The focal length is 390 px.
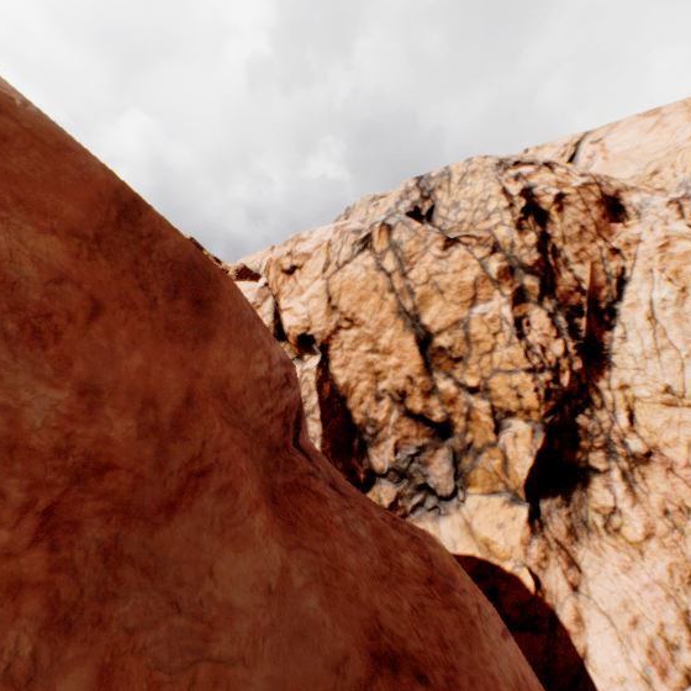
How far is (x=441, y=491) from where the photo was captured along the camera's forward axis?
19435 millimetres

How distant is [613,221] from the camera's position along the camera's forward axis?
2192 cm

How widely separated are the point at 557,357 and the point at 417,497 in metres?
9.44

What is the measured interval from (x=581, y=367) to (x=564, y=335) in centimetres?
160

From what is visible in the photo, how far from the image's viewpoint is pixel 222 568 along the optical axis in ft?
6.52

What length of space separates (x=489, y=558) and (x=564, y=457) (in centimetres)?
551

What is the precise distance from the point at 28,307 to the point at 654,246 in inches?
996

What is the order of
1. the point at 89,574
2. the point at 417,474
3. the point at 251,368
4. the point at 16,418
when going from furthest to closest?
1. the point at 417,474
2. the point at 251,368
3. the point at 89,574
4. the point at 16,418

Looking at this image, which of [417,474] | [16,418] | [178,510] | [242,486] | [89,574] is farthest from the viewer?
[417,474]

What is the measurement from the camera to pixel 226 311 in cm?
279

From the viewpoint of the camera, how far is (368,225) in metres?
22.8

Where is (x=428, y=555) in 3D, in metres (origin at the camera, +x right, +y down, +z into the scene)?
(0.88, 2.25, 4.14)

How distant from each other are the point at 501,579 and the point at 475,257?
13.9m

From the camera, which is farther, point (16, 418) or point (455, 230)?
point (455, 230)

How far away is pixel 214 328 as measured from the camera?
104 inches

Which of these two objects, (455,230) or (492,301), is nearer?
(492,301)

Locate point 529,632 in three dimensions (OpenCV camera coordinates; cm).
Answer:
(627, 979, 1318)

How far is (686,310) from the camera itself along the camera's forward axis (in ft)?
61.1

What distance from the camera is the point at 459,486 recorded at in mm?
19038

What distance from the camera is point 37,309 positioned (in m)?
1.55

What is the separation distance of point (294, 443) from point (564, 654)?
48.9 ft

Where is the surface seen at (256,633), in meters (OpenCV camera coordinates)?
(-0.45, 1.44, 1.91)
